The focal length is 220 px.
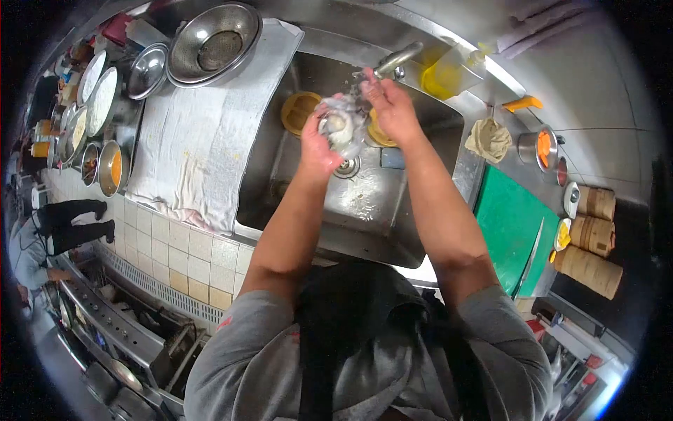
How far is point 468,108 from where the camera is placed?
0.48 meters

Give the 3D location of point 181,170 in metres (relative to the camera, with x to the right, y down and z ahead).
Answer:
(-0.402, -0.104, 0.445)

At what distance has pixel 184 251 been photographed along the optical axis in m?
1.29

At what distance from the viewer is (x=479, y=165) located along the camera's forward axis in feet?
1.67

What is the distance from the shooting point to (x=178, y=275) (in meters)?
1.32

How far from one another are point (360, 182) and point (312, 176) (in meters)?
0.44

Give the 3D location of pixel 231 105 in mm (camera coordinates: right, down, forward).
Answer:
(-251, -251, 425)

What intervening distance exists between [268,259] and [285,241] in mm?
40

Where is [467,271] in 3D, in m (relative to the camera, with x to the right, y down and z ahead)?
(0.188, 0.086, 0.262)

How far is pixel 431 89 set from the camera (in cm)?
43.4

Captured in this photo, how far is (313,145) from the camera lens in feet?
1.23

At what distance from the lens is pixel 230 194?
0.47 metres

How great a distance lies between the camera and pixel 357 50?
0.43 metres

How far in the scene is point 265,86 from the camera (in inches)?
16.65

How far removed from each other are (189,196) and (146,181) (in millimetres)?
159
